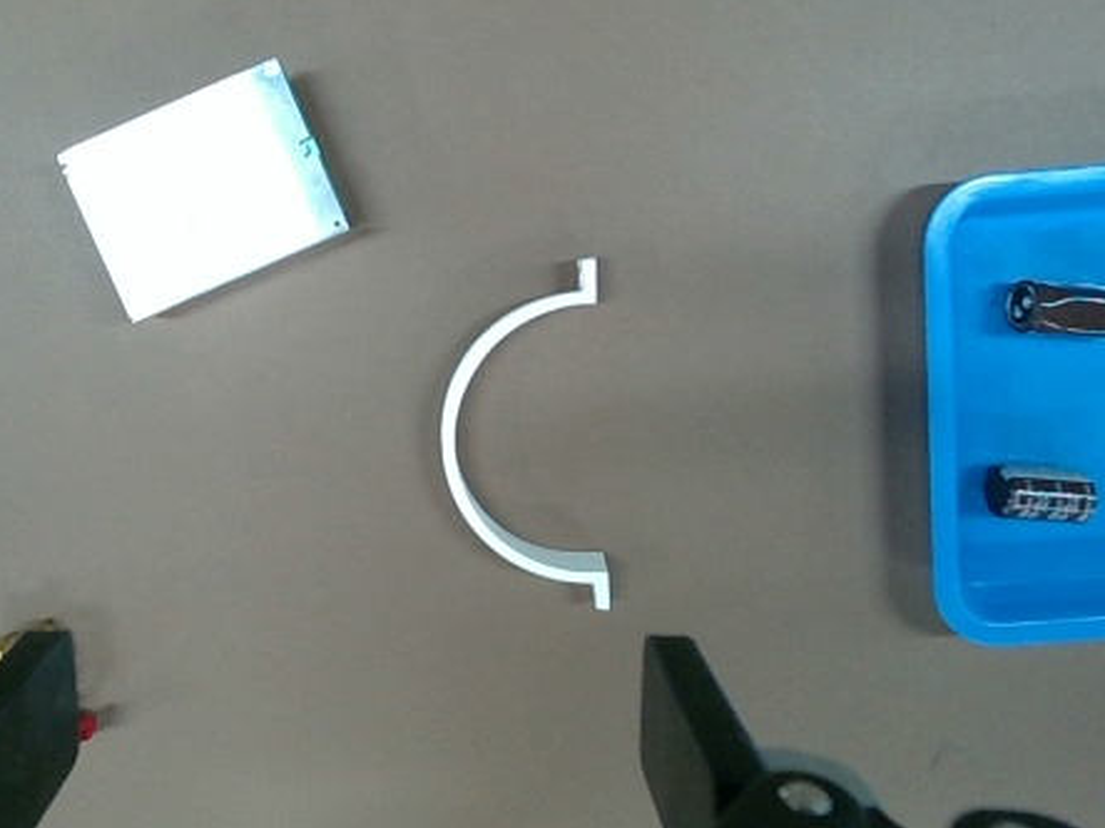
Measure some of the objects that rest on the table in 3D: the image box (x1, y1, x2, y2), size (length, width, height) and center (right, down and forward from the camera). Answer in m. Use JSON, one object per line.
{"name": "white curved plastic bracket", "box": [441, 256, 610, 609], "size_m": [0.195, 0.090, 0.025], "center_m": [-0.017, 0.011, 0.556]}

